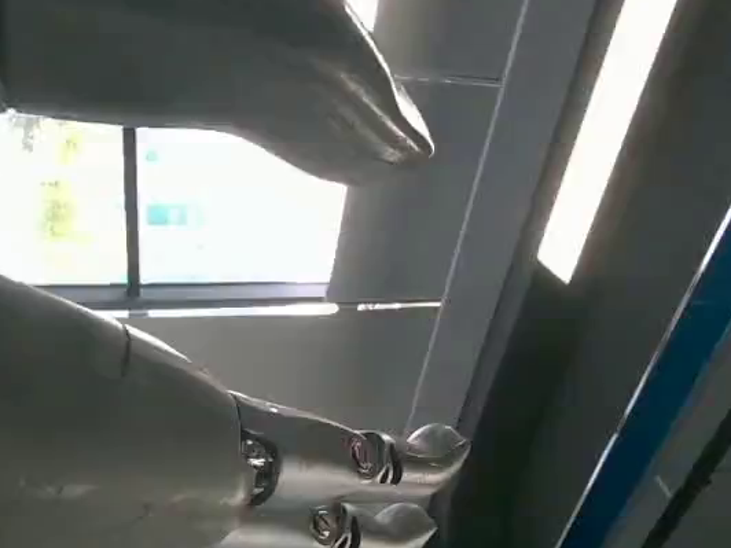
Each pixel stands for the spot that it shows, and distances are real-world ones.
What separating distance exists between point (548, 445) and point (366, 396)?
110.6 centimetres

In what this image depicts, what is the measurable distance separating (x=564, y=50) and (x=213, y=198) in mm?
1836

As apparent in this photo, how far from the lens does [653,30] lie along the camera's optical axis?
1.886 metres

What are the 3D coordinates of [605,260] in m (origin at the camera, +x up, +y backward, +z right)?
(0.068, -3.091, 1.187)

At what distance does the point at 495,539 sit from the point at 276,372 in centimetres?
203.6

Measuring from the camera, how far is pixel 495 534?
4.117 metres

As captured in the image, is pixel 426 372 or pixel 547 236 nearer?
pixel 547 236

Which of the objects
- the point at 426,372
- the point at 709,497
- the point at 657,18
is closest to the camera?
the point at 657,18

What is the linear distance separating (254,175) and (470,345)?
163.4 cm

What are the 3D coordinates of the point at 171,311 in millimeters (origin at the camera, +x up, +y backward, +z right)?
(-188, -2931, -987)

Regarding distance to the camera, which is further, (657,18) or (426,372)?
(426,372)

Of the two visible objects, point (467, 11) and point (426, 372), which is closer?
point (467, 11)

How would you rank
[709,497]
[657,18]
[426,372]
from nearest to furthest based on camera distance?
[657,18]
[709,497]
[426,372]

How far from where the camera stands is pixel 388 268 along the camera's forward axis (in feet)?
10.797

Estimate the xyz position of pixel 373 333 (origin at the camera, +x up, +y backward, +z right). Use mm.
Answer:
(-340, -3441, 33)

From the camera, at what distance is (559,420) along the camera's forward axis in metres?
3.501

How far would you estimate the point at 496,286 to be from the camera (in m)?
3.463

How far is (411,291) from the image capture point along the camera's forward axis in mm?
3401

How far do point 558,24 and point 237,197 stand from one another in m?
1.733

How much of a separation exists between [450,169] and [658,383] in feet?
4.537

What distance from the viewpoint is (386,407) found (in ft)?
12.293

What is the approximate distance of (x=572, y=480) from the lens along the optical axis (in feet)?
11.381

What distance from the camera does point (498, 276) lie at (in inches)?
135.11
